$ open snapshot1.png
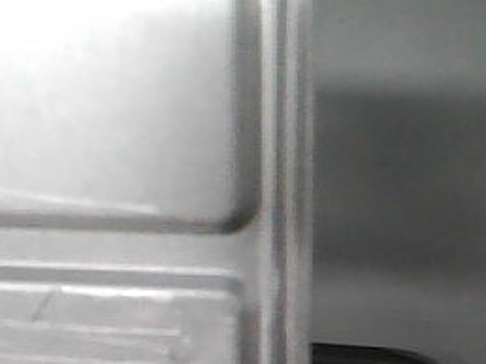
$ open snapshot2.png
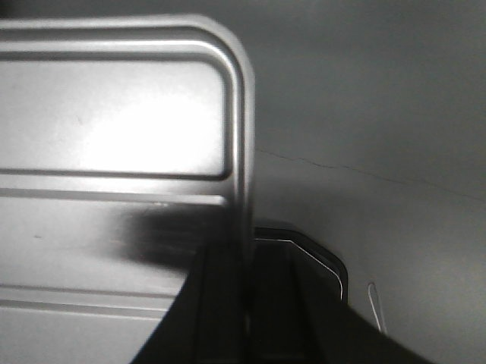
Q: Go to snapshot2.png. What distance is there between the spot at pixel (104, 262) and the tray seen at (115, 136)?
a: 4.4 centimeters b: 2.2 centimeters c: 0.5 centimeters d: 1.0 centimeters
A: a
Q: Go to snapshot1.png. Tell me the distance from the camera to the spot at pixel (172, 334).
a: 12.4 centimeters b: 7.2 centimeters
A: a
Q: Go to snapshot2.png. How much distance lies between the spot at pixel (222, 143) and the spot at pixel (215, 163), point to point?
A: 0.6 centimeters
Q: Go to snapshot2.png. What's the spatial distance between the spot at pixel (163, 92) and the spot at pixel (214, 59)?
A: 1.8 centimeters
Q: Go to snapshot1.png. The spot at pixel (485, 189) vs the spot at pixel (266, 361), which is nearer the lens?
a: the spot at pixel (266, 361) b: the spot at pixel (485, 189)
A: a
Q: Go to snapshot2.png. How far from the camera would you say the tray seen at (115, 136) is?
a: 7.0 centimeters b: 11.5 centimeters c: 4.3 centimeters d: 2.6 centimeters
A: b
